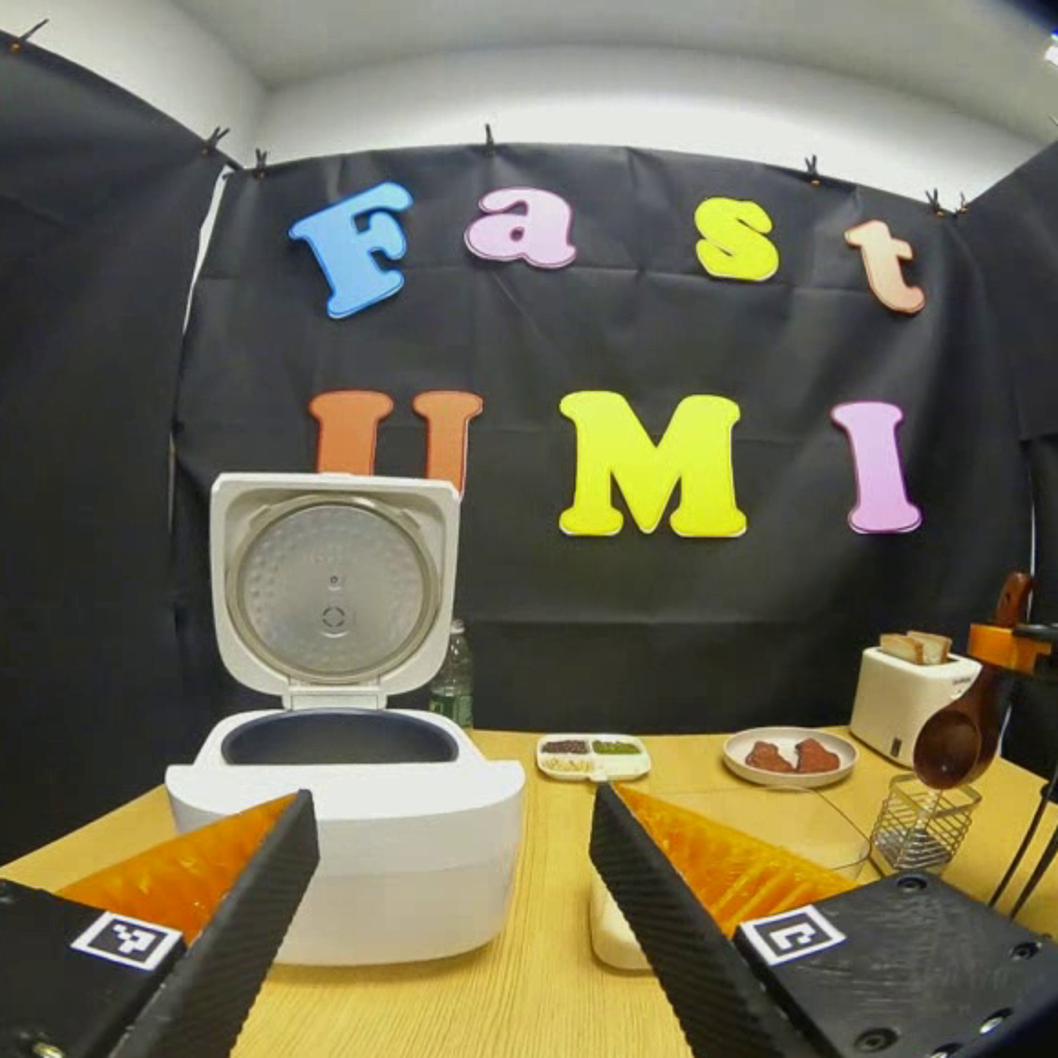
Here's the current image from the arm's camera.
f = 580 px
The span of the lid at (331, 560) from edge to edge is twenty-two centimetres.
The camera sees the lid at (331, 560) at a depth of fifty-one centimetres.
